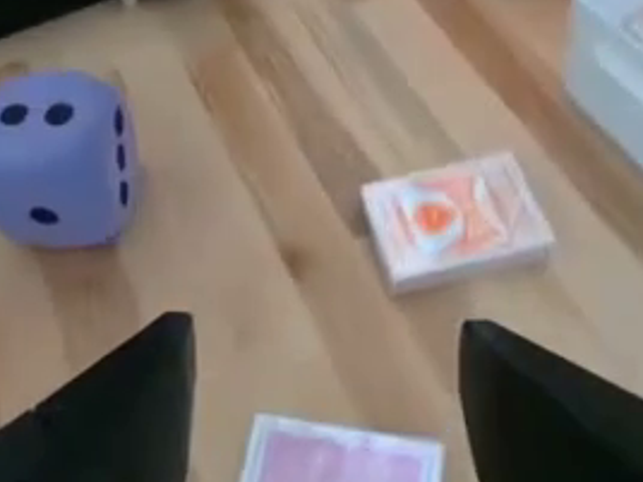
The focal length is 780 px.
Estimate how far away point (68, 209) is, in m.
0.445
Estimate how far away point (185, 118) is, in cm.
53.3
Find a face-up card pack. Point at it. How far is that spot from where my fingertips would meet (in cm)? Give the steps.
Where the fingertips would meet: pixel (329, 347), depth ≈ 10.9 cm
Face-up card pack: pixel (457, 221), depth ≈ 43.5 cm
Ahead = object depth − fingertip depth = 43.5 − 10.9 = 32.6 cm
Right of the fingertips ≈ 10.3 cm
Down from the fingertips ≈ -1.4 cm
Distance = √(ahead² + right² + down²) = √(32.6² + 10.3² + (-1.4)²) = 34.2 cm
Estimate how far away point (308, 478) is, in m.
0.365
